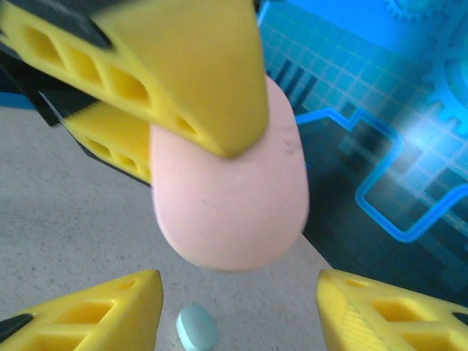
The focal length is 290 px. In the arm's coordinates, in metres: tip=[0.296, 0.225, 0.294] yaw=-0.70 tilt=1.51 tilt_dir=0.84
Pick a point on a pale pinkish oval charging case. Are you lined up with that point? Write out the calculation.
Pale pinkish oval charging case: at (231, 215)
Spot straight below the gripper: (239, 284)
Offset right in the image ≈ -0.017 m
Offset up in the image ≈ -0.009 m (as if seen from straight overhead; perspective puts the point's pixel above the landing spot)
Image right, in the arm's axes = (cos(yaw), sin(yaw)) = (cos(-0.70), sin(-0.70)) = (0.765, -0.644)
Image up, in the arm's axes = (-sin(yaw), cos(yaw)) = (0.644, 0.765)
Move = offset right × image right + offset up × image up = -0.017 × (0.765, -0.644) + (-0.009) × (0.644, 0.765) = (-0.019, 0.004) m
New position = tip + move = (0.296, 0.225) + (-0.019, 0.004) = (0.277, 0.229) m
Length of the move = √((-0.019)² + 0.004²) = 0.019 m
Lined up (within 0.02 m)? 0.019 < 0.02, so yes
